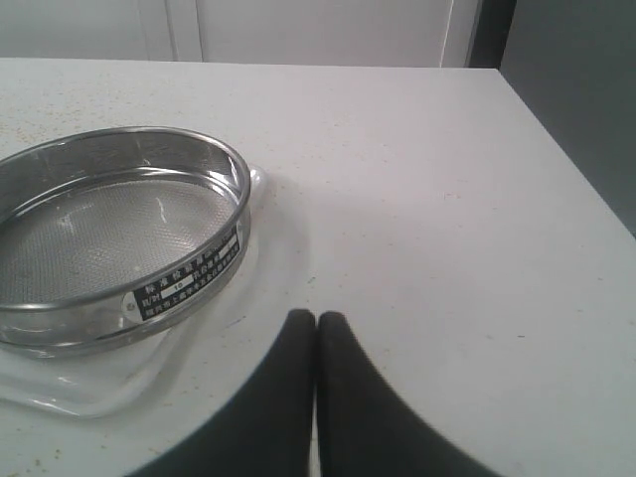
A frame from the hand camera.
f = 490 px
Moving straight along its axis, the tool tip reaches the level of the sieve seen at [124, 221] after 0.27 meters.
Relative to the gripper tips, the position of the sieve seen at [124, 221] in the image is higher.
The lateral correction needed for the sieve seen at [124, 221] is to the left.
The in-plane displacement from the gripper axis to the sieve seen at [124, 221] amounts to 0.15 meters to the left and 0.07 meters down.
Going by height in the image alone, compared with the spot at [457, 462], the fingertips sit higher.
